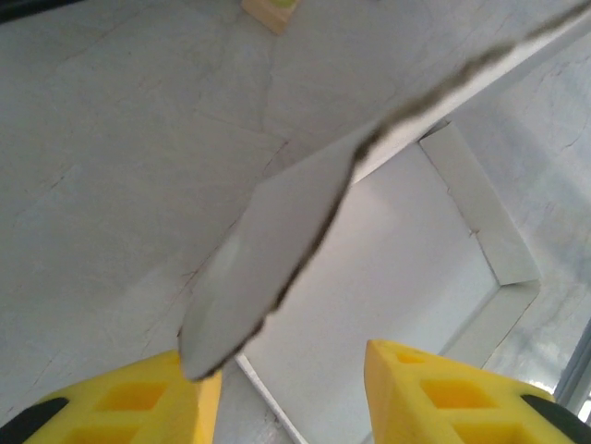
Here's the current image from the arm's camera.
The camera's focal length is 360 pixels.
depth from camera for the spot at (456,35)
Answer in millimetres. It's roughly 305 millimetres from the lens.
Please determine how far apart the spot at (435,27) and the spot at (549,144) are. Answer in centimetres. Best guess: 15 centimetres.
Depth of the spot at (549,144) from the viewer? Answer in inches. Its depth is about 13 inches.
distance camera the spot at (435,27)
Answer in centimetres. 30 centimetres.
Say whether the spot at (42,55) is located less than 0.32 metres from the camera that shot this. yes
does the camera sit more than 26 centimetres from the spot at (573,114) yes
